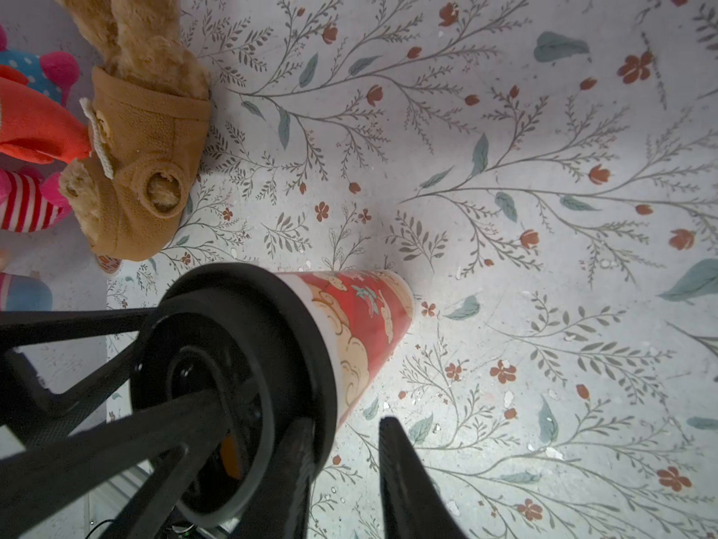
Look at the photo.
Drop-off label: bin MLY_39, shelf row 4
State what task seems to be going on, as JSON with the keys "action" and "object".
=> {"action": "grasping or handling", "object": "lidded cup"}
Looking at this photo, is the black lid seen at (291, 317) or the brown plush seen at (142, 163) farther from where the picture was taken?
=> The brown plush, I'd say.
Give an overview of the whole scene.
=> A red patterned cup with a black lid is on a white surface printed with vines, leaves and small flowers. Black gripper parts reach in from the lower left, around the top of the cup. Several soft toys are at the upper left, including a fluffy tan one in a brown garment.
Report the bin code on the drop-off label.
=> MLY_39
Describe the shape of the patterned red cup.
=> A tapered cylinder
